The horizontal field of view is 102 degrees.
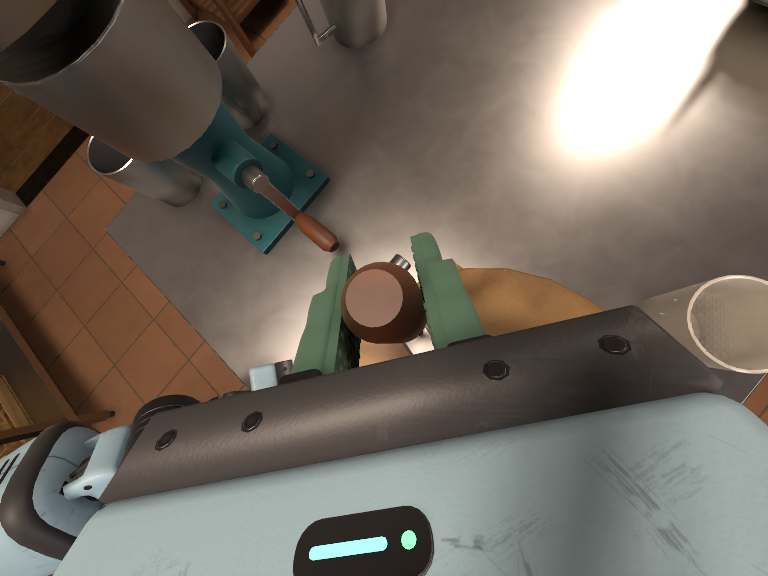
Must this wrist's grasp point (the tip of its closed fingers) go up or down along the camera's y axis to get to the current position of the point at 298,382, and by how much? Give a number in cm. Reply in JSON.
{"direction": "down", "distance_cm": 3.4}

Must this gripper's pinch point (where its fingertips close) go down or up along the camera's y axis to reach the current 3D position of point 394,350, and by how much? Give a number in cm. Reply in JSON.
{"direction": "down", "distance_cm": 5.4}

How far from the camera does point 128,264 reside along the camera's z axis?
5.393 feet

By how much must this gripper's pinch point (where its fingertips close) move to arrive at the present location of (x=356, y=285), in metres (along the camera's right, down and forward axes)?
(-0.009, 0.012, -0.055)

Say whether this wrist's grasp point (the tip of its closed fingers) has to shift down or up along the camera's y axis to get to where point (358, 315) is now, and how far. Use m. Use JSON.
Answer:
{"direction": "down", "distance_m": 0.021}

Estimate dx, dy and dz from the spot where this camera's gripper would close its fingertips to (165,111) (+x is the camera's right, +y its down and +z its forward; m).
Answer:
(-0.194, -0.143, 0.122)

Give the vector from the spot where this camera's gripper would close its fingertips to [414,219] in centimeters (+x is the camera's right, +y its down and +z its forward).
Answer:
(4.5, -9.0, 31.5)

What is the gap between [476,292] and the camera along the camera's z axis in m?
0.202

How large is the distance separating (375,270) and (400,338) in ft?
0.080

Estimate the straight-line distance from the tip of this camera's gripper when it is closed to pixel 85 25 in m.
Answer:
0.283

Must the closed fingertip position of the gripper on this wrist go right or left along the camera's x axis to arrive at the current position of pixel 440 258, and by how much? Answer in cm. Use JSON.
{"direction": "right", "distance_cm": 2.2}

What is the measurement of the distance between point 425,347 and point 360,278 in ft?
0.256

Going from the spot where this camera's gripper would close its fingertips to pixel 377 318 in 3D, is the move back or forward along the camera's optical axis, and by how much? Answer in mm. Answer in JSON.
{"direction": "back", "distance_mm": 58}

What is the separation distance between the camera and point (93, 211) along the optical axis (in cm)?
175.2

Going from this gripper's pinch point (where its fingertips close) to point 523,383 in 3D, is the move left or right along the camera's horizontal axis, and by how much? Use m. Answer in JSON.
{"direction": "right", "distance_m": 0.024}

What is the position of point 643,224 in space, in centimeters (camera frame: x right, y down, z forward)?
(34.1, -8.3, 40.8)

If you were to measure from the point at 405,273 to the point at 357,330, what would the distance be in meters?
0.024

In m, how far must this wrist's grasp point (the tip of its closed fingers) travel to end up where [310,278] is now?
0.349

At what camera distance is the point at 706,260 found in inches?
15.26

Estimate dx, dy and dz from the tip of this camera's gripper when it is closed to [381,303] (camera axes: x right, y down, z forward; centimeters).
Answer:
(-0.1, 1.7, -5.8)
